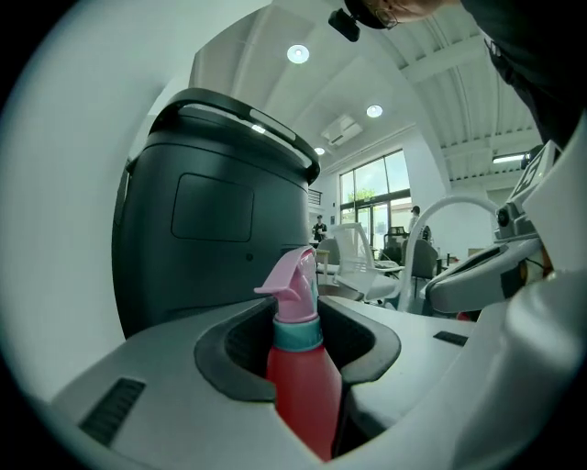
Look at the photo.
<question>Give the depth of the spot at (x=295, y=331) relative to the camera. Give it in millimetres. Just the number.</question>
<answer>77</answer>
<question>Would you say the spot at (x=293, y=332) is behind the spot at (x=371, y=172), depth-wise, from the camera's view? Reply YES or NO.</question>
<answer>NO.</answer>
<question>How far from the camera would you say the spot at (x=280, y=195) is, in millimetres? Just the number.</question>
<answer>368</answer>
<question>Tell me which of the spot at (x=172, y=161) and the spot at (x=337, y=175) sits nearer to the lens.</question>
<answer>spot at (x=172, y=161)</answer>
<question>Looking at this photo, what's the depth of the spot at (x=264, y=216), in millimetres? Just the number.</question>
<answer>333</answer>
